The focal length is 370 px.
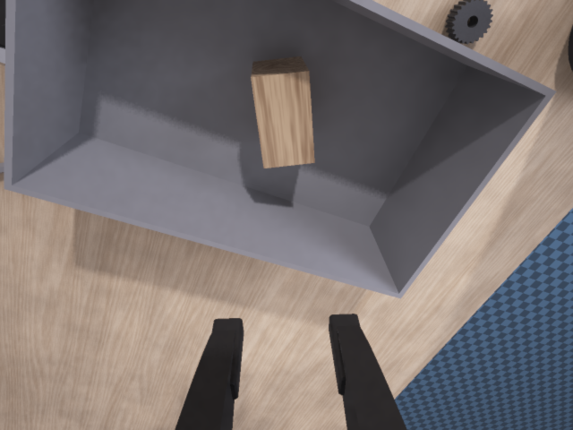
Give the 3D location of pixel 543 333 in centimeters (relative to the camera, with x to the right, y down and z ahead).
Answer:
(107.2, 49.4, 152.7)

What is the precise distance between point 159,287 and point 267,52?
9.14 inches

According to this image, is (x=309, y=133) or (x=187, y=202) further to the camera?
(x=187, y=202)

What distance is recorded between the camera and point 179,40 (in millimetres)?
236

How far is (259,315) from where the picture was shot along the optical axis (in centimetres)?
37.6

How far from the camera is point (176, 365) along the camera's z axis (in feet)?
1.347

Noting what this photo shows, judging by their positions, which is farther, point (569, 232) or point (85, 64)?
point (569, 232)

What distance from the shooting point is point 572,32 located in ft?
0.812

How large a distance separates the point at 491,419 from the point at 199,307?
2102mm

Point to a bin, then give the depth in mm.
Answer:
(191, 138), 271 mm

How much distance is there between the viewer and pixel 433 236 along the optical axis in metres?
0.234

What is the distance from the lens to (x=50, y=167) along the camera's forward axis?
0.219 m

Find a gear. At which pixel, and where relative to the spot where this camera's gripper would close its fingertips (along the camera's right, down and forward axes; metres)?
(475, 22), offset (0.122, -0.158, 0.118)

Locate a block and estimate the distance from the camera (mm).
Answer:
[283, 111], 213 mm

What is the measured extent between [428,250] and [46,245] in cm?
31.0

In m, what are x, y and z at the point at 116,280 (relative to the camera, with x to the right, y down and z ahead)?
(-0.158, 0.061, 0.342)

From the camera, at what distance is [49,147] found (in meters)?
0.225

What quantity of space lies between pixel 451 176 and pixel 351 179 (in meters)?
0.081

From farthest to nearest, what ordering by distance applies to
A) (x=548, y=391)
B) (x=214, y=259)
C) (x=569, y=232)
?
(x=548, y=391)
(x=569, y=232)
(x=214, y=259)

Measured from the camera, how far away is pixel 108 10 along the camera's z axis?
0.739 ft
